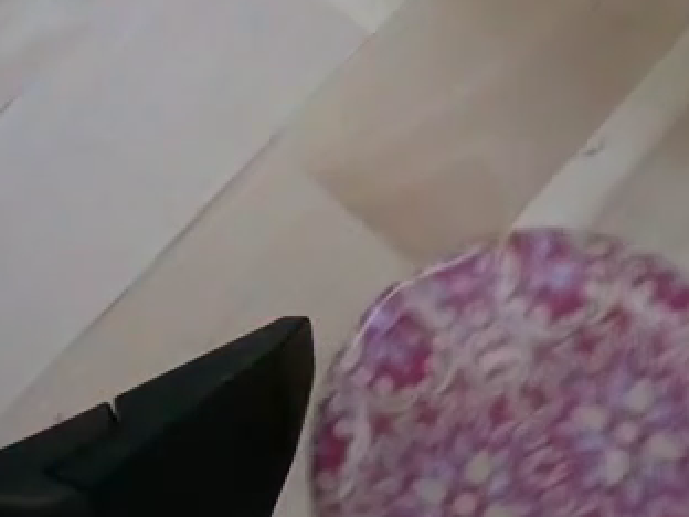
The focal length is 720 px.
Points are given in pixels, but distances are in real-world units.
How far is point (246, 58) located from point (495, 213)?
0.06 metres

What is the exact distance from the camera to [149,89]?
0.510 ft

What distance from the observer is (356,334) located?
0.10m

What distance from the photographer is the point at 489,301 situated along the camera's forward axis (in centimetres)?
9.2

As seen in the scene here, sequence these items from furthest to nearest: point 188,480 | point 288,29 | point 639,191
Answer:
point 288,29
point 639,191
point 188,480

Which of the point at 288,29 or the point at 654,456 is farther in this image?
the point at 288,29

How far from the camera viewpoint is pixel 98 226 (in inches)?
6.01

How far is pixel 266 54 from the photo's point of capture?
0.495 feet

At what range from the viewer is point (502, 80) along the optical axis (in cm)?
13.8

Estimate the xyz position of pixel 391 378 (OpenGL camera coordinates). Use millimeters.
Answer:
(6, -16, -94)

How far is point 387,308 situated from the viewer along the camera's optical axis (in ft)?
0.32

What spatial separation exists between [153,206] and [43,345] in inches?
1.31

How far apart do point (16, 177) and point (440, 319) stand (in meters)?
0.10

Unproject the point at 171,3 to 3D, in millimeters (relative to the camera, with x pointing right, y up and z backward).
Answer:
(-36, 54, -158)

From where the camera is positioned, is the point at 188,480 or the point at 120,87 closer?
the point at 188,480

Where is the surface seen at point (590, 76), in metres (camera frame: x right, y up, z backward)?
(0.048, 0.036, -0.133)

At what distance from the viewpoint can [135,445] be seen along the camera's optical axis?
7.2 centimetres

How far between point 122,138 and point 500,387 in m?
0.10

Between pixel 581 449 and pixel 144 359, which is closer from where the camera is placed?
pixel 581 449

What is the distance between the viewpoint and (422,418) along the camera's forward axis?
0.305ft

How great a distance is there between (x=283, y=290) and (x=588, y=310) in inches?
2.66

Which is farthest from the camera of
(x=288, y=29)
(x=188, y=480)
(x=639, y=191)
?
(x=288, y=29)

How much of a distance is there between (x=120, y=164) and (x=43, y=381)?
1.73 inches
